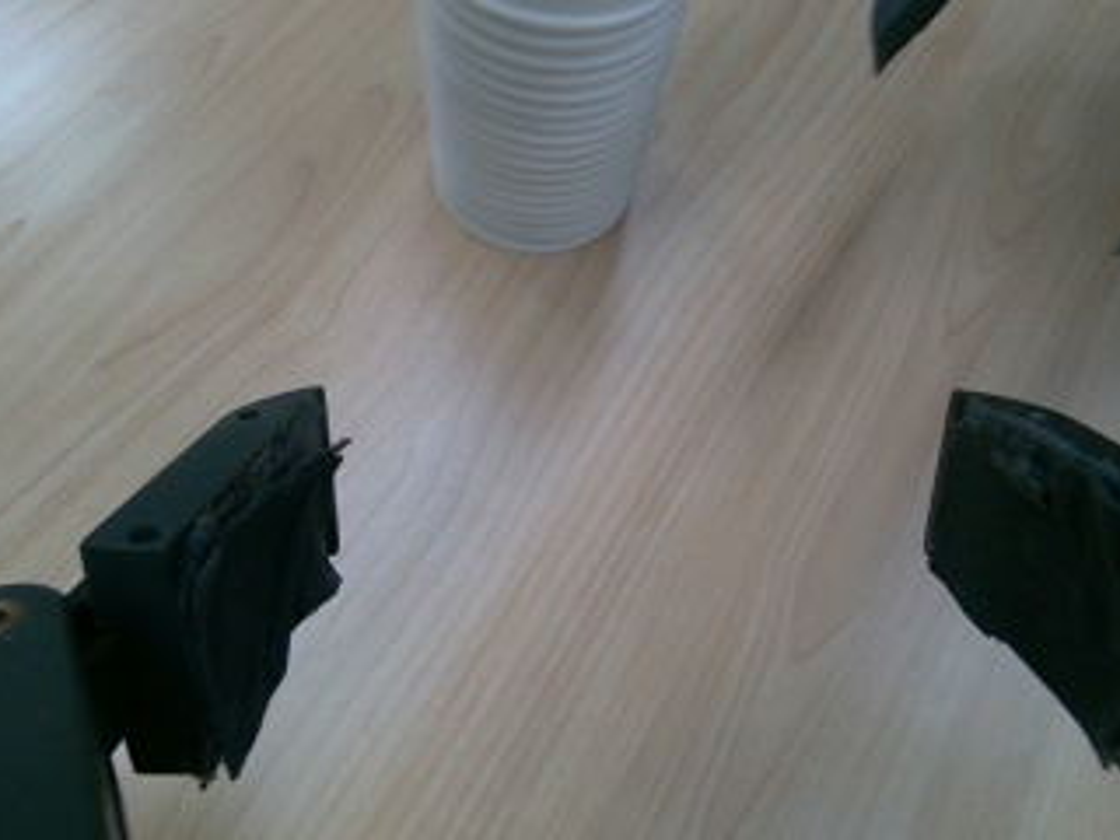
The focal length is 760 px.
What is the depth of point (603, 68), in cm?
19.1
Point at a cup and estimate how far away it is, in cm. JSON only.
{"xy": [547, 68], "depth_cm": 18.7}
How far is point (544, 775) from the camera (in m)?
0.203
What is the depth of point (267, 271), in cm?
25.1
